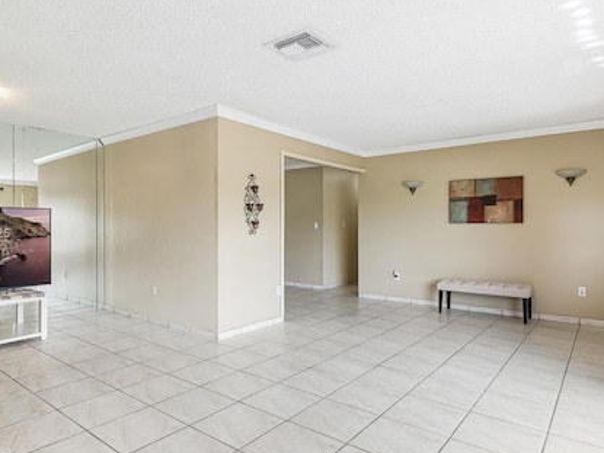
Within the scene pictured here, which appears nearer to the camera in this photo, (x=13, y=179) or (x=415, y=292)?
(x=13, y=179)

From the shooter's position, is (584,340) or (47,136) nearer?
(584,340)

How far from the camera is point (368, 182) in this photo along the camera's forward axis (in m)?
7.08

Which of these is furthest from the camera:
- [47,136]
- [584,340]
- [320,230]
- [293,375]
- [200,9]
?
[320,230]

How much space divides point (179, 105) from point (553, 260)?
5156 mm

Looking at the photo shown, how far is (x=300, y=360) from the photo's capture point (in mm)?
3764

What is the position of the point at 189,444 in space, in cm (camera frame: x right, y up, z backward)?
(-66, -128, -228)

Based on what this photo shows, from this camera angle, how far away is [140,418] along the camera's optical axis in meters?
2.57

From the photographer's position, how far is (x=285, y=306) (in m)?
6.34

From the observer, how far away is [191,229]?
185 inches

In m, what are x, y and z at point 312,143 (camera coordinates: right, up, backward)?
(0.14, 1.21, -5.86)

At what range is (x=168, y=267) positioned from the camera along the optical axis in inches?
196

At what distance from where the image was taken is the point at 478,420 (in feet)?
8.65

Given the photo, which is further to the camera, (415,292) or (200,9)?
(415,292)

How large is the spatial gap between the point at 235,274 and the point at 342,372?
178 centimetres

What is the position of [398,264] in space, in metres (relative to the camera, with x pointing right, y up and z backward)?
(1.60, -0.64, -6.71)

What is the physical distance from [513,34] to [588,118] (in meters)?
3.01

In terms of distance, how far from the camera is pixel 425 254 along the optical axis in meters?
6.43

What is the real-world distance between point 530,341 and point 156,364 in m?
3.98

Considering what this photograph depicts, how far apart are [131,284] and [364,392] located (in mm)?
3799

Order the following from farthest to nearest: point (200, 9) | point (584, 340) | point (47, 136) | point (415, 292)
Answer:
point (415, 292) → point (47, 136) → point (584, 340) → point (200, 9)

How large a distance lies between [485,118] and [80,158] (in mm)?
5784

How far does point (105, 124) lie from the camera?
513 centimetres
